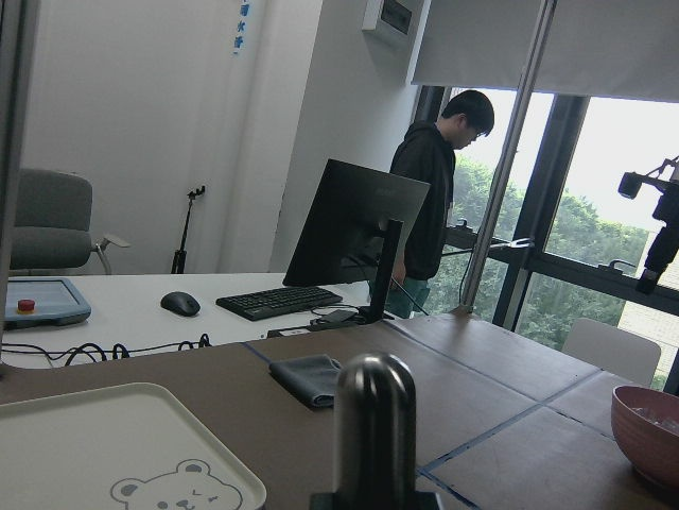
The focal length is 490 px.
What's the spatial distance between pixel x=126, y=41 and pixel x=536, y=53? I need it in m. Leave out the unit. 2.04
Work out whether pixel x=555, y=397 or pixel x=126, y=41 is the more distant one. pixel x=126, y=41
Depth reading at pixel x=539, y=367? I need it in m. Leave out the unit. 1.12
